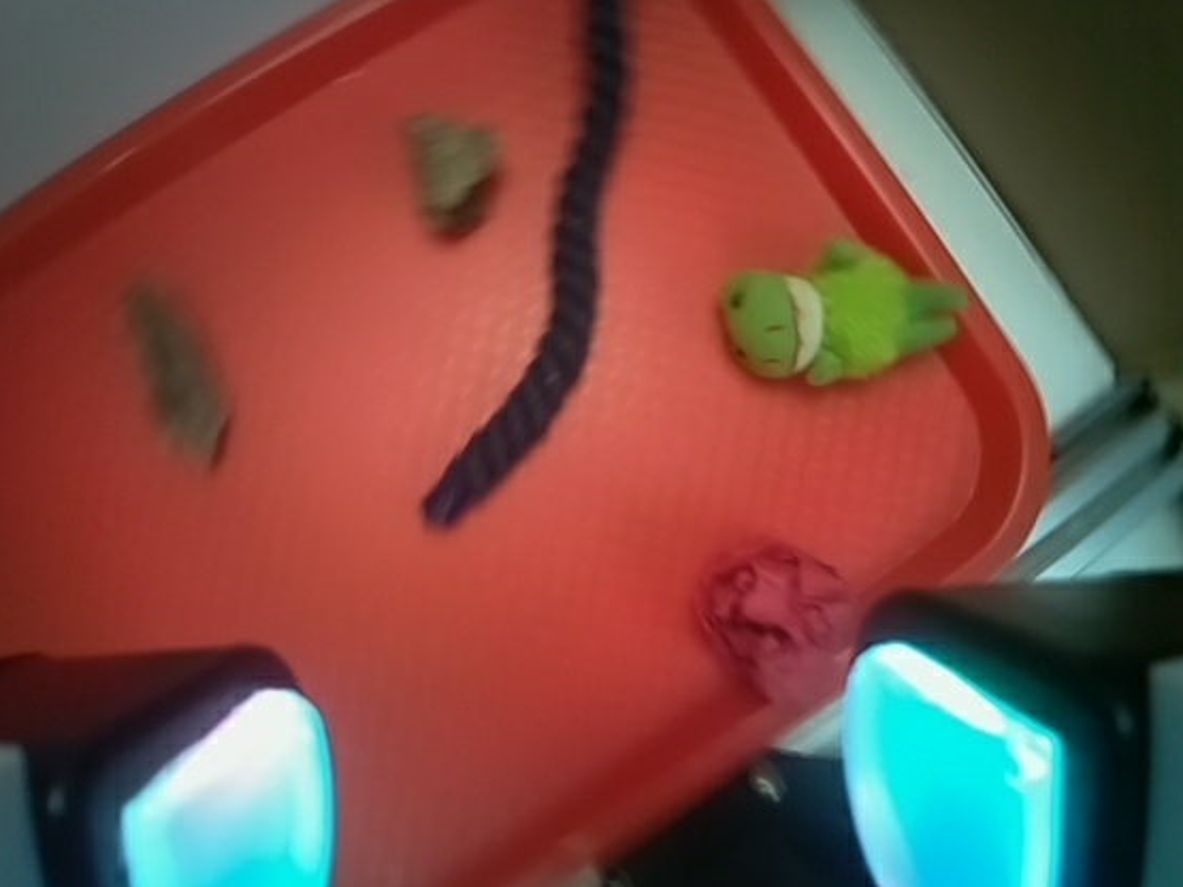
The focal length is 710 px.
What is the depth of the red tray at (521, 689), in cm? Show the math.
True size ~ 30.3 cm
Edges: (194, 89), (694, 798)
Apparent size = sqrt((694 - 194)**2 + (798 - 89)**2) = 868 px
Depth = focal length * true size / apparent size = 710 * 30.3 / 868 = 24.8 cm
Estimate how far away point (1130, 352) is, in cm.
25.2
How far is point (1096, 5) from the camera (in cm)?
18.8
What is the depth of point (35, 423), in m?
0.24
